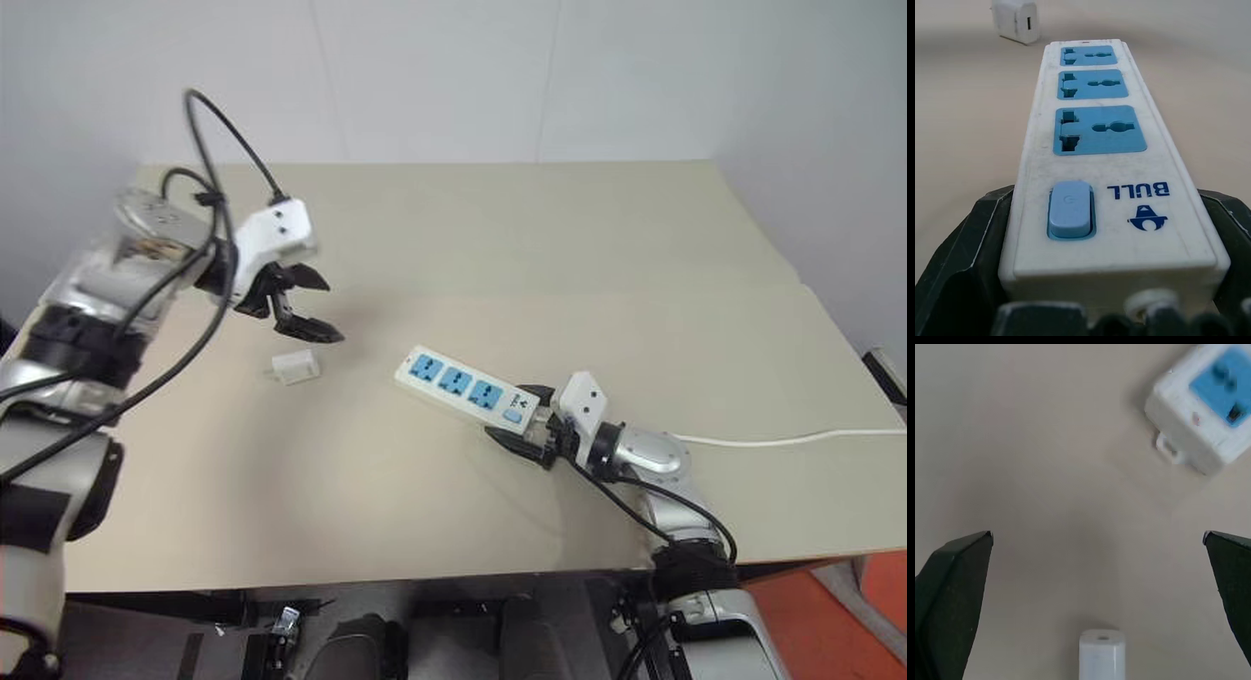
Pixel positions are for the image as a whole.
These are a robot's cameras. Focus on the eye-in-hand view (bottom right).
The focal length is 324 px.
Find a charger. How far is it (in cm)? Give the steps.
Position in the image: (1100, 668)
Opposite edges: (1078, 670), (1125, 670)
Size in the image = 1125 − 1078 = 47 px
Real size ≈ 2.4 cm
Distance = focal length × real size / size in the image = 324 × 2.4 / 47 = 16.5 cm
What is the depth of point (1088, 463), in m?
0.207
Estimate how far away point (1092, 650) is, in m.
0.164
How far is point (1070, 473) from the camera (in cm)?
20.8
